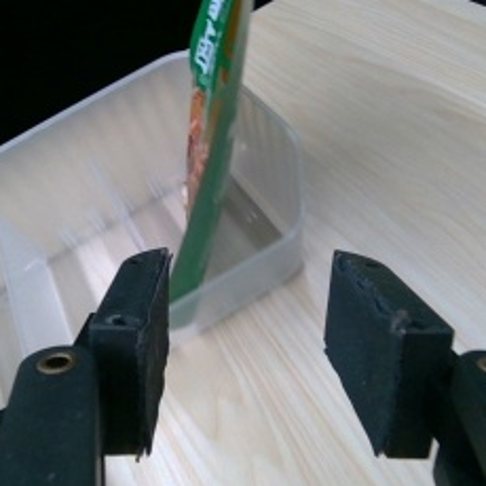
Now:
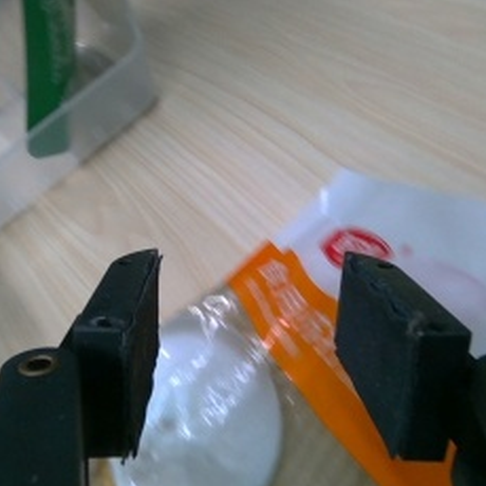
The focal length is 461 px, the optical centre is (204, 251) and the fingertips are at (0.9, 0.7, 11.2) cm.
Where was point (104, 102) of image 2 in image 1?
[250, 275]
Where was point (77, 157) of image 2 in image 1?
[199, 325]
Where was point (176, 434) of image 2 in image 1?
out of view
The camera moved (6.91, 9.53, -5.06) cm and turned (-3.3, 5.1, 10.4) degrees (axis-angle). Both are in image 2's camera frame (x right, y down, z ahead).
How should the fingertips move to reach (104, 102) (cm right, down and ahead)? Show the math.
Same point in image 1: (250, 275)
Lens distortion: small
Corrected for the turn = (250, 275) rotated by (3.3, -5.1, -10.4) degrees = (210, 244)
Parallax in y = 244 - 102 = 142 px
Pixels from centre = 244 - 251 = -7 px
Depth = (focal length × move down - pixels from centre × move ahead) / parallax = (461 × 9.53 - (-7) × (-5.06)) / 142 = (4393.33 - 35.42) / 142 = 4357.91 / 142 = 30.7 cm
Right of the camera = (x - centre x) × depth / focal length = (104 - 204) × 30.7 / 461 = -6.7 cm
Down from the camera = (y - centre y) × depth / focal length = (102 - 251) × 30.7 / 461 = -9.9 cm
From the fingertips = (right, down, depth) - fingertips = (-6.7, -9.9, 30.7) - (0.9, 0.7, 11.2) = (-7.6, -10.6, 19.5) cm
Between the fingers? no
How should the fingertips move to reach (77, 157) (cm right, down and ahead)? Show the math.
Same point in image 1: (199, 325)
Lens distortion: small
Corrected for the turn = (199, 325) rotated by (3.3, -5.1, -10.4) degrees = (169, 302)
Parallax in y = 302 - 157 = 145 px
Pixels from centre = 302 - 251 = 51 px
Depth = (focal length × move down - pixels from centre × move ahead) / parallax = (461 × 9.53 - 51 × (-5.06)) / 145 = (4393.33 - (-258.06)) / 145 = 4651.39 / 145 = 32.1 cm
Right of the camera = (x - centre x) × depth / focal length = (77 - 204) × 32.1 / 461 = -8.8 cm
Down from the camera = (y - centre y) × depth / focal length = (157 - 251) × 32.1 / 461 = -6.5 cm
From the fingertips = (right, down, depth) - fingertips = (-8.8, -6.5, 32.1) - (0.9, 0.7, 11.2) = (-9.7, -7.2, 20.9) cm
Between the fingers? no
